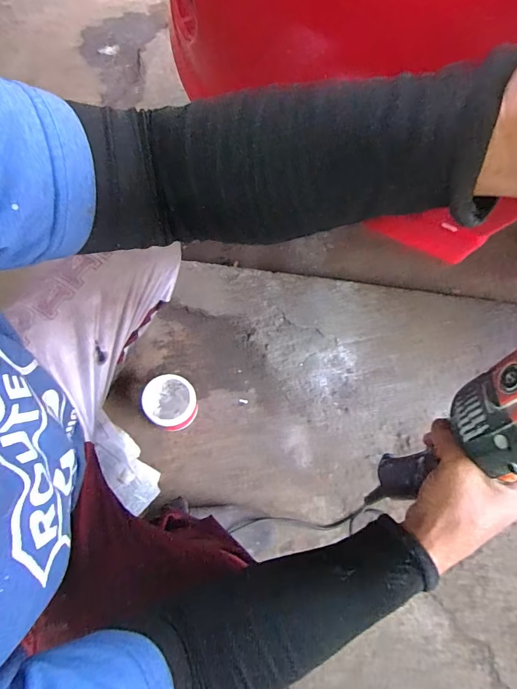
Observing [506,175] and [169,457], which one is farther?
[169,457]

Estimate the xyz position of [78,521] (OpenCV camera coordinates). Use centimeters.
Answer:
(-20.6, 20.3, 43.9)

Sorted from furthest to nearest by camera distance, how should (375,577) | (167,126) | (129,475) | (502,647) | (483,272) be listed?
(483,272) > (502,647) > (129,475) > (375,577) > (167,126)

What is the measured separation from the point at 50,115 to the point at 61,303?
32.9 cm

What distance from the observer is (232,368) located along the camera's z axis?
90.5cm

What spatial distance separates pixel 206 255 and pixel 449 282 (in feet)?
2.44

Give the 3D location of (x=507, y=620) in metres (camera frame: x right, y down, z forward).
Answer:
(0.485, 0.537, 0.747)

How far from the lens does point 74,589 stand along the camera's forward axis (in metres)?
0.40

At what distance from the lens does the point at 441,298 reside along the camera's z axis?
3.245 ft

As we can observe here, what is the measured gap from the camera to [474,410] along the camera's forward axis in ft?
0.97

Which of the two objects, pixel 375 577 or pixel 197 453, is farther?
pixel 197 453

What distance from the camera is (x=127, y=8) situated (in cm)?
141.3

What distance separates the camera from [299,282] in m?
1.00

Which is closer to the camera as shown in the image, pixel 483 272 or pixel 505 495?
pixel 505 495

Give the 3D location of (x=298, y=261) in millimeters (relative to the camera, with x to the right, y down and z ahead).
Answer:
(118, -248, 1148)

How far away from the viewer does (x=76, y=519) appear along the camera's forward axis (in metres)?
0.44

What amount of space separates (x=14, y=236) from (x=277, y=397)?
721 millimetres

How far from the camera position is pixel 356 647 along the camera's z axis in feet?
2.35

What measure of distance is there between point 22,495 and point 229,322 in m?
0.73

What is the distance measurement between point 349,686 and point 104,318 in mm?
763

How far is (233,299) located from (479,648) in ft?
2.87

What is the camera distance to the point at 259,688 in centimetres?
28.2

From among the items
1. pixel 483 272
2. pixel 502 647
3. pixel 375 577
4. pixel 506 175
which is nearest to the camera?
pixel 506 175
